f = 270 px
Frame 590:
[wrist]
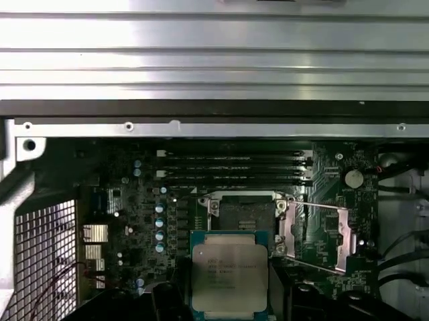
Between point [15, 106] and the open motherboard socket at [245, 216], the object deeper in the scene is the open motherboard socket at [245, 216].
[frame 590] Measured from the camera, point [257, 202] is 11 in away.
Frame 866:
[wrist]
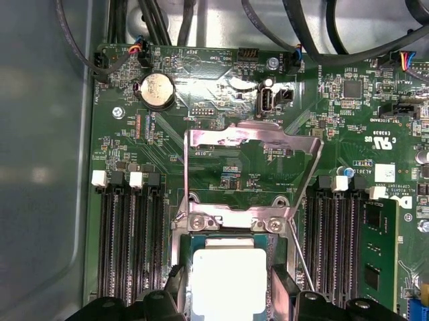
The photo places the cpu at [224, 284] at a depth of 6 in.
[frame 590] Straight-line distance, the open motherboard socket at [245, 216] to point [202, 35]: 8 in.
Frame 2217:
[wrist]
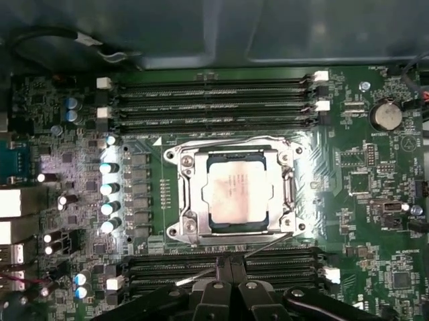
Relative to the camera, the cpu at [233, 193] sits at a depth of 7 in.
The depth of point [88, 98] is 8 in.
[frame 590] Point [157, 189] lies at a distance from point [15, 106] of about 7 in.
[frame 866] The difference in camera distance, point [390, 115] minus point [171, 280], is 2 in.
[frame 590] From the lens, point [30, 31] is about 12 in away.
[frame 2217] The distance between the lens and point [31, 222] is 7 in.
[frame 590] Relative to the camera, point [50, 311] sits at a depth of 8 in.
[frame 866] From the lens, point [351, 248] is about 6 in away.
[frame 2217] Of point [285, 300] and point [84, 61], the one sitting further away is point [84, 61].
